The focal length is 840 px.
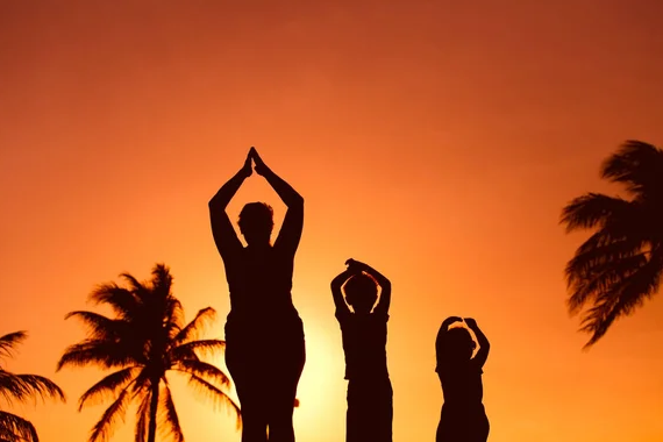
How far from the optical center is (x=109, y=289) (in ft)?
115

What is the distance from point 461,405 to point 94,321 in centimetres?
2785

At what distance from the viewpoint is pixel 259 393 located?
556 centimetres

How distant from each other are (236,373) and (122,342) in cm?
3057

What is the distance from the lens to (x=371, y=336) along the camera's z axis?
8104mm

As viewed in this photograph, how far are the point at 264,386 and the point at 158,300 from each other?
103 feet

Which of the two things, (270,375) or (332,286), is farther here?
(332,286)

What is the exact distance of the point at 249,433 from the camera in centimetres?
563

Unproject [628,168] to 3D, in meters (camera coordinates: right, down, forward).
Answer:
(7.98, -1.42, 22.47)

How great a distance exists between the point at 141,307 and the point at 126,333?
1277 millimetres

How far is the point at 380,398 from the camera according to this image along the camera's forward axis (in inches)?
331

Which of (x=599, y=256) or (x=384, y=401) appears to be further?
(x=599, y=256)

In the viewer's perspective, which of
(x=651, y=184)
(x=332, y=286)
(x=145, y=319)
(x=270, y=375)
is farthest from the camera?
(x=145, y=319)

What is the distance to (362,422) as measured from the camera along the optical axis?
8395mm

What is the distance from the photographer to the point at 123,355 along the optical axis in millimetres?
34821

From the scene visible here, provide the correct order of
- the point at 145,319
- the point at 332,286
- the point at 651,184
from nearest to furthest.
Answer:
the point at 332,286, the point at 651,184, the point at 145,319

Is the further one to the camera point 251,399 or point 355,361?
point 355,361

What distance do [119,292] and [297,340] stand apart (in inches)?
1221

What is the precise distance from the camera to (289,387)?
5.58 m

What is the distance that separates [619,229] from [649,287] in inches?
71.9

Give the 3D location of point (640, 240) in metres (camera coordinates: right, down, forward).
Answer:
(8.24, 0.51, 22.34)

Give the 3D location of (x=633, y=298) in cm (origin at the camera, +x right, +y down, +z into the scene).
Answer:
(813, 208, 2255)

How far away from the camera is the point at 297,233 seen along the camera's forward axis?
18.9 feet
